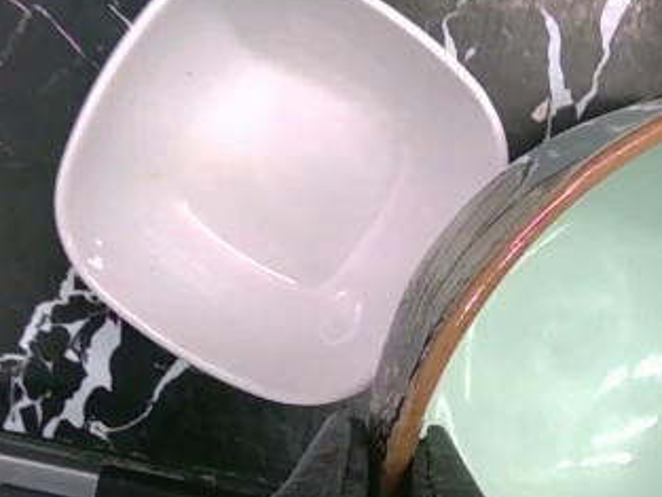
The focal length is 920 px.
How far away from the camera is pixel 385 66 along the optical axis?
247 mm

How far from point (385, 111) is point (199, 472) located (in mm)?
133

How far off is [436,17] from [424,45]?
1.94 inches

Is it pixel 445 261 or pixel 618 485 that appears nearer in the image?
pixel 445 261

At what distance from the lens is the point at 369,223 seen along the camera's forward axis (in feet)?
0.896

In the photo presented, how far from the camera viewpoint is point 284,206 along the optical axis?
277mm

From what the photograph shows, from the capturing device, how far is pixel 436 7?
0.896ft

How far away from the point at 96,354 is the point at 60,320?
1.5cm

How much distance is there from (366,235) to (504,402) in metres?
0.107

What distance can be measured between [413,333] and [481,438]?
5.0 cm

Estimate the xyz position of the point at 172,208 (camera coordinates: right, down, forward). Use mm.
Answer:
(-45, -11, 273)

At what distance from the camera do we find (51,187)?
0.940 feet

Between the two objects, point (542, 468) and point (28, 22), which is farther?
point (28, 22)

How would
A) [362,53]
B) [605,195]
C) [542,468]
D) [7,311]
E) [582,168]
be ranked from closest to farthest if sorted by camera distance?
[582,168]
[605,195]
[542,468]
[362,53]
[7,311]

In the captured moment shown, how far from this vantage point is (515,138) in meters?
0.279

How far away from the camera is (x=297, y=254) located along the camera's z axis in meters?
0.278

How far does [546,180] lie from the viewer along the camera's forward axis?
0.410 feet

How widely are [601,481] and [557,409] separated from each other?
0.019 m

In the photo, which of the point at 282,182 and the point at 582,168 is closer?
the point at 582,168

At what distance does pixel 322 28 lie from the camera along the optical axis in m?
0.248

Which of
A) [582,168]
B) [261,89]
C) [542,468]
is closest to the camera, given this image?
[582,168]

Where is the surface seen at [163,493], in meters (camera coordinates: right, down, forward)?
(-0.055, 0.082, 0.304)

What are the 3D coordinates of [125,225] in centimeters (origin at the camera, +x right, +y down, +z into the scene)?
(-5.6, -0.6, 25.8)
